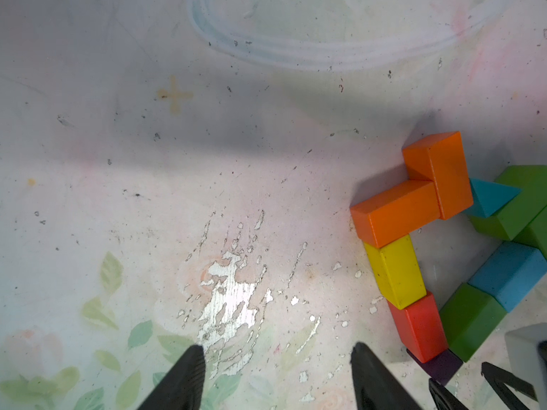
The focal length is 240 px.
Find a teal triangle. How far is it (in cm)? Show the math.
Position in the image: (489, 200)
Edges: (489, 216), (495, 183)
Size in pixels = sqrt((495 - 489)^2 + (216 - 183)^2) = 34 px
Real size: about 2.7 cm
Depth = focal length * real size / size in pixels = 240 * 2.7 / 34 = 19.1 cm
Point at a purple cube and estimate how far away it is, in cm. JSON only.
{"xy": [440, 364], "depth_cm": 22.0}
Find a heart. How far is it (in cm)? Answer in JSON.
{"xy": [461, 264], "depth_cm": 24.6}
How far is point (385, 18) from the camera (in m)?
0.19
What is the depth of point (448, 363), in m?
0.22
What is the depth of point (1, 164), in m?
0.16
